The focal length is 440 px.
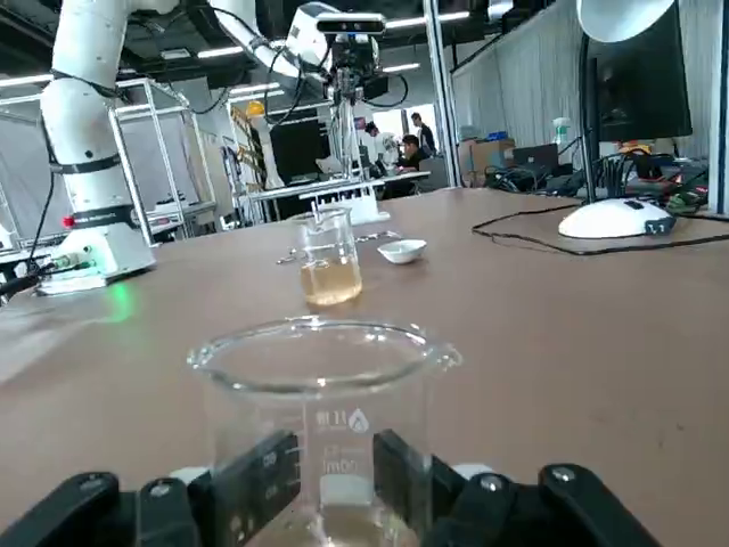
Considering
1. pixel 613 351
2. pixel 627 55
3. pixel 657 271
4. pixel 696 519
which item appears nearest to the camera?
pixel 696 519

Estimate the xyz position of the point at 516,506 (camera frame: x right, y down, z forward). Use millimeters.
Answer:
(32, 50, 94)

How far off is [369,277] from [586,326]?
1.008ft

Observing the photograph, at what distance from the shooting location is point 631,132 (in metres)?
1.206

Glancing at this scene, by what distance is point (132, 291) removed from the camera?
2.624ft

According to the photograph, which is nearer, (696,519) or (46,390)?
(696,519)

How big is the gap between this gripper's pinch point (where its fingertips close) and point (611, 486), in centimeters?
11.9

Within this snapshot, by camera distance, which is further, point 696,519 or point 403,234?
point 403,234

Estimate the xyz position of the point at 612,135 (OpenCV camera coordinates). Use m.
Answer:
(0.713, -0.407, 1.268)

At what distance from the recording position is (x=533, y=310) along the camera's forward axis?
38.4cm

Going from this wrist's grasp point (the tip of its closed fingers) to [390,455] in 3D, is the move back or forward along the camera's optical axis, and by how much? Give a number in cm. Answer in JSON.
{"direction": "back", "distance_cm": 5.2}

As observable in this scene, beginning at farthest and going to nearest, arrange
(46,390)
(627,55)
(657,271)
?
(627,55) → (657,271) → (46,390)

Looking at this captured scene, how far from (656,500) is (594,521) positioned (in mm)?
120

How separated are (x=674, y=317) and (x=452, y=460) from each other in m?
0.222

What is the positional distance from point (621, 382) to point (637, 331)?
77 millimetres

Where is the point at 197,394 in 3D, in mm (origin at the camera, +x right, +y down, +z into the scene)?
(-128, 91, 334)

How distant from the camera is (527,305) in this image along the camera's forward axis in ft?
1.295

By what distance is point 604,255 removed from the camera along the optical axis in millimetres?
507

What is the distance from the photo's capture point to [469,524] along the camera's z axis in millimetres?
95

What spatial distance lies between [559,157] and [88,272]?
1.331 meters

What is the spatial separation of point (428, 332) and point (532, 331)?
8.3cm

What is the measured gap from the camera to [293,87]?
1.024 m

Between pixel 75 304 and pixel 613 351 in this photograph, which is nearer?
pixel 613 351

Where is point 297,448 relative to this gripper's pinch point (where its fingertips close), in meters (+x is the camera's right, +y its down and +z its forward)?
(-0.007, -0.015, -0.056)

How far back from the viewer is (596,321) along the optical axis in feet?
1.111

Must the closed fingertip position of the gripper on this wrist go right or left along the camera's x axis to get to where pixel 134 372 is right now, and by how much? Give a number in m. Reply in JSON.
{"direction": "left", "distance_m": 0.204}

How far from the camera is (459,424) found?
9.54 inches
